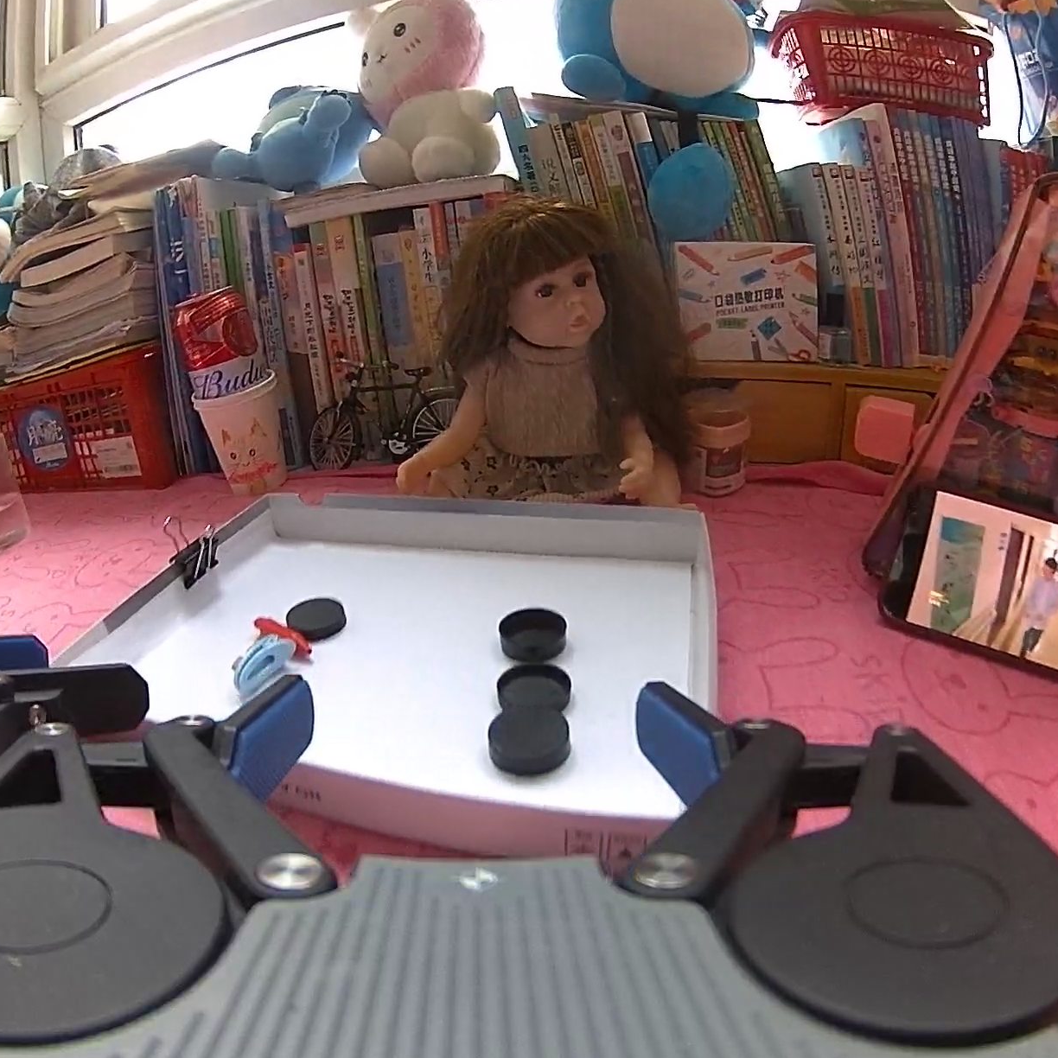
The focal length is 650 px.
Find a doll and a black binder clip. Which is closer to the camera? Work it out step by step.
Doll: at (563, 347), depth ~ 43.1 cm
Black binder clip: at (197, 553), depth ~ 37.5 cm
Compare the depths: 37.5 < 43.1
Answer: black binder clip
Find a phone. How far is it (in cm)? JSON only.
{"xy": [995, 580], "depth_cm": 25.9}
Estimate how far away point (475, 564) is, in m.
0.403
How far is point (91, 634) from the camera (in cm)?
29.7
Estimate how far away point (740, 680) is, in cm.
28.3
